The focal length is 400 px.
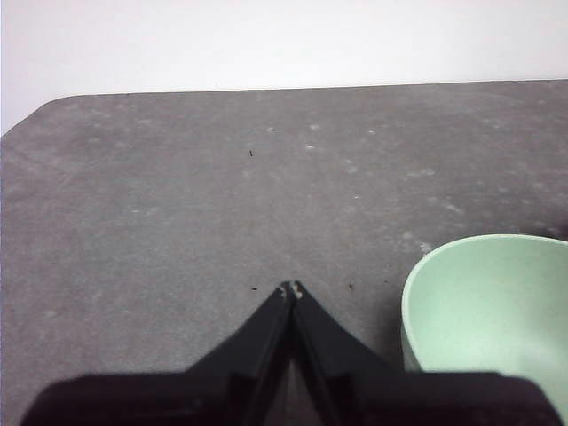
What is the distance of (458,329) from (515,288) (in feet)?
0.14

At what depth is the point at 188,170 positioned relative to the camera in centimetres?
47.9

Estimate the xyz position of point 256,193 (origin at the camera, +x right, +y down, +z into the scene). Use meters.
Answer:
(-0.037, -0.021, 0.432)

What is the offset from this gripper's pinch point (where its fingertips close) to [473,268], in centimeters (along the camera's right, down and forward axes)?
(10.8, 0.5, 10.6)

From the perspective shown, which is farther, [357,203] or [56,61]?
[56,61]

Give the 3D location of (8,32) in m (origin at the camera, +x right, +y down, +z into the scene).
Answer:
(-0.476, -0.306, 0.676)

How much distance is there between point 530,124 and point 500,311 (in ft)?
1.50

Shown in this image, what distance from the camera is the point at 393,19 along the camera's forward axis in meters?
0.73

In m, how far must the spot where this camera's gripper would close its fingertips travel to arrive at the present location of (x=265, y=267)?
0.20

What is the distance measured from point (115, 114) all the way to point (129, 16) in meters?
0.18

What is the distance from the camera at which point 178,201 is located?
1.374 feet

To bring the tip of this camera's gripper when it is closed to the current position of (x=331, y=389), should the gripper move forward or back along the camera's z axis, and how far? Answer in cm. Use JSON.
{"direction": "back", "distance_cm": 6.3}

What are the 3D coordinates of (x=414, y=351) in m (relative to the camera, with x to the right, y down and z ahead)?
(0.051, 0.057, 0.167)

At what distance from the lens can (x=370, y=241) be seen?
1.175 feet

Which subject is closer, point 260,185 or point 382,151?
point 260,185

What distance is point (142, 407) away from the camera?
52 mm

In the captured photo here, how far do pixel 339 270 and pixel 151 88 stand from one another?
589mm

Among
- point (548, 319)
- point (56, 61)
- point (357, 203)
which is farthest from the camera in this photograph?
point (56, 61)

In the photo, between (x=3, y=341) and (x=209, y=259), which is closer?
(x=3, y=341)

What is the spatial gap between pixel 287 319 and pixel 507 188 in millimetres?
408

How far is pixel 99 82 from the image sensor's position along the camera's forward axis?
2.418ft

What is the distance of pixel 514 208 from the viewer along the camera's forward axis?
405mm

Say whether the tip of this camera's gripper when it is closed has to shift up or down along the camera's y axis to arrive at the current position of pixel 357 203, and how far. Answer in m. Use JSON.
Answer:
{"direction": "up", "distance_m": 0.037}

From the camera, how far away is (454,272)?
234mm

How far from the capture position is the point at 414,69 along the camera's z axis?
781mm

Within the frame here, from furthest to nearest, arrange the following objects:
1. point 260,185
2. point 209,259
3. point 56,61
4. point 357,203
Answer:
point 56,61
point 260,185
point 357,203
point 209,259

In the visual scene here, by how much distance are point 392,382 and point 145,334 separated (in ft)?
0.82
